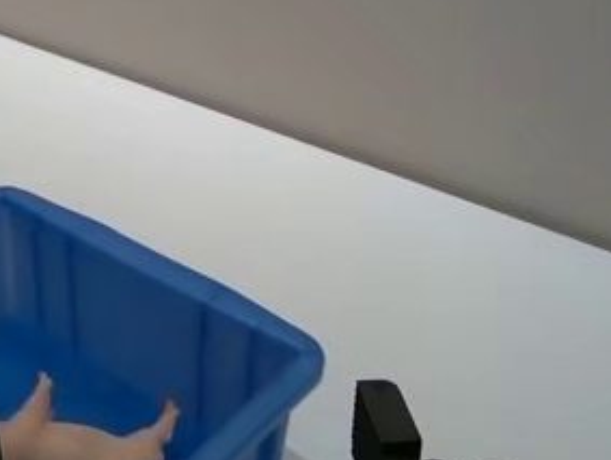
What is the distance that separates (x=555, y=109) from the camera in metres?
0.511

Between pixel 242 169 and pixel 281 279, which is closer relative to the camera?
pixel 281 279

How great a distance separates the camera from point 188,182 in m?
0.537

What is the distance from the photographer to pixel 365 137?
58.0 centimetres

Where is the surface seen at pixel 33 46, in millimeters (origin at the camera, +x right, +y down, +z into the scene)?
(-229, -156, 690)

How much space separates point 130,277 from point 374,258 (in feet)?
0.591

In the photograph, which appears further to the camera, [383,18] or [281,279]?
[383,18]

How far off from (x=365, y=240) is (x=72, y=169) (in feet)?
0.629

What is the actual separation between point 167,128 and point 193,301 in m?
0.273

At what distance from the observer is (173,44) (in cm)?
62.2

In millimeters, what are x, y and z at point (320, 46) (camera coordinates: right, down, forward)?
(9, -120, 564)

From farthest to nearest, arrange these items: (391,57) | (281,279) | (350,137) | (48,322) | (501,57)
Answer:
(350,137) > (391,57) > (501,57) > (281,279) > (48,322)

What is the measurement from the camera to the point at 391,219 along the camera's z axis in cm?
52.6

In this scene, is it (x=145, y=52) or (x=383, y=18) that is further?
(x=145, y=52)

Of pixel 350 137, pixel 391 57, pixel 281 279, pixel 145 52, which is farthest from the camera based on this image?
pixel 145 52

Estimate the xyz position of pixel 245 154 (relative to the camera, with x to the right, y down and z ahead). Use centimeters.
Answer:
(-4.1, -5.0, 56.9)

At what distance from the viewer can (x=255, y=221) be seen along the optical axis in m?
0.510

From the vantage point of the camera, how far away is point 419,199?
1.790 ft

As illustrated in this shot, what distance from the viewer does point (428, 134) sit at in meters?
0.557

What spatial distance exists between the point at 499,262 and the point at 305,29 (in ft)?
0.635

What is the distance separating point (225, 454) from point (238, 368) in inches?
2.72

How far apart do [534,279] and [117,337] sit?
24.0 cm

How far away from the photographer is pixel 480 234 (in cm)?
52.3
